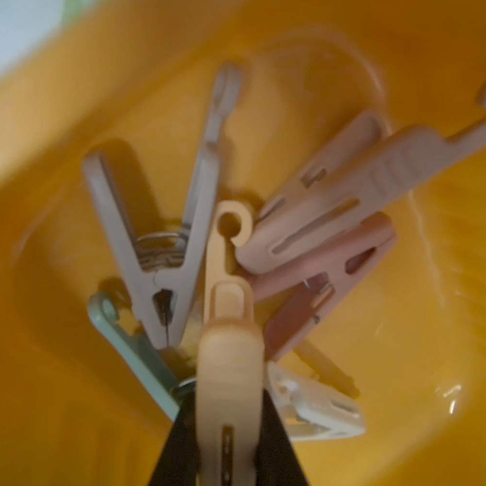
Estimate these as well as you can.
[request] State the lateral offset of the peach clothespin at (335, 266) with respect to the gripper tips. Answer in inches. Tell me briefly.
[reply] 1.4 inches right or so.
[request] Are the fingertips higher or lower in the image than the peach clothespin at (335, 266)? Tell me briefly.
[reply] In the image, the fingertips appear lower than the peach clothespin at (335, 266).
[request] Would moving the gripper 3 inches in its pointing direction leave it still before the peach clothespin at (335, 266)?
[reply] No
